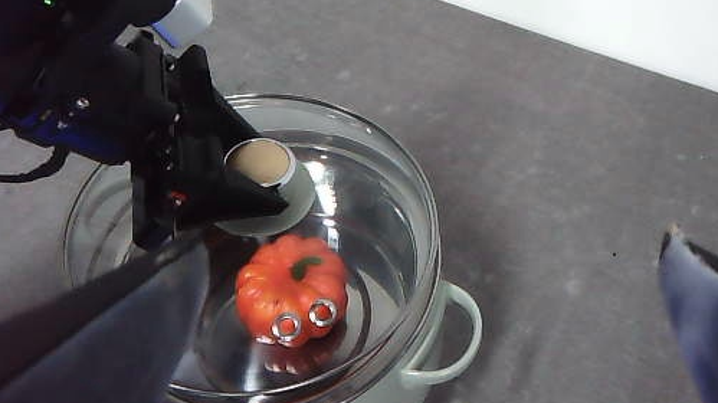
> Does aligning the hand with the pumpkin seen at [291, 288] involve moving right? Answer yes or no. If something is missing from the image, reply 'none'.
no
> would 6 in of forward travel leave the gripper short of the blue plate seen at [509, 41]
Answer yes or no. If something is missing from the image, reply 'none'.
none
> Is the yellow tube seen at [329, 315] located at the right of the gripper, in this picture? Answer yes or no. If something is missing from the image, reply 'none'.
none
